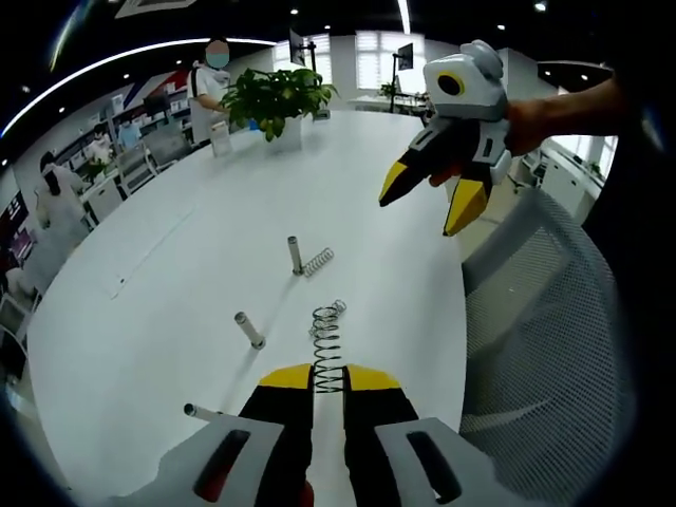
Query: What is the true 3D distance from the surface at (156, 202) to the surface at (342, 112)? Answer in inches.
Result: approx. 57.6 inches
Query: For the surface at (406, 358) and the surface at (343, 325), whose distance to the camera is larger?
Result: the surface at (343, 325)
Query: Work out how far the surface at (511, 233) is from the surface at (165, 338). Answer in inches.
Result: approx. 18.9 inches
Query: please estimate depth for the surface at (342, 112)
Answer in inches.
Result: approx. 56.4 inches
Query: What distance is there between the surface at (427, 312) and the surface at (406, 358)? Answer in inches.
Result: approx. 2.6 inches
